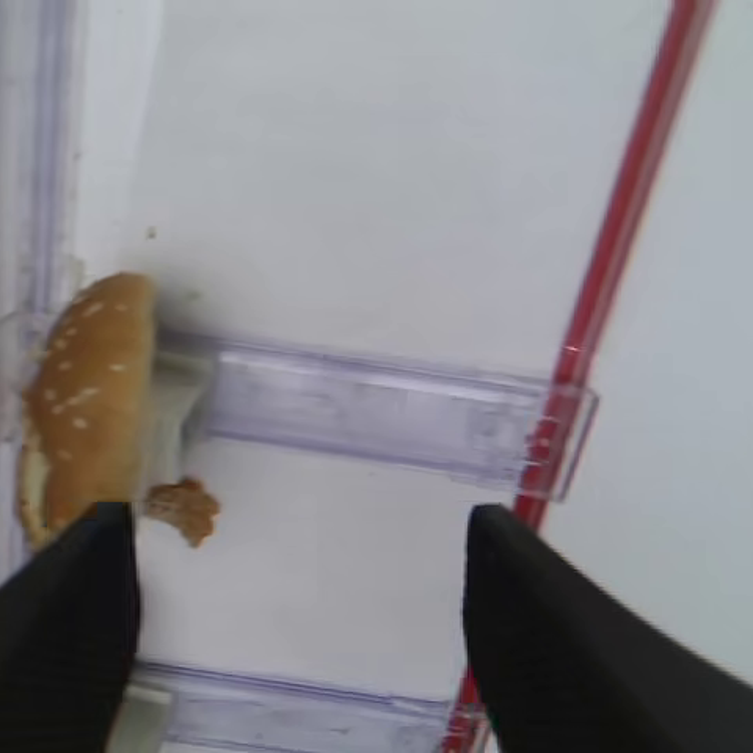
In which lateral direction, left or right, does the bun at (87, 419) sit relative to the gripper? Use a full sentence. The side of the gripper that the bun at (87, 419) is on is the left.
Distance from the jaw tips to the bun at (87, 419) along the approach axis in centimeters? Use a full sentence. The approach depth from the fingertips to the bun at (87, 419) is about 4.8 centimeters.
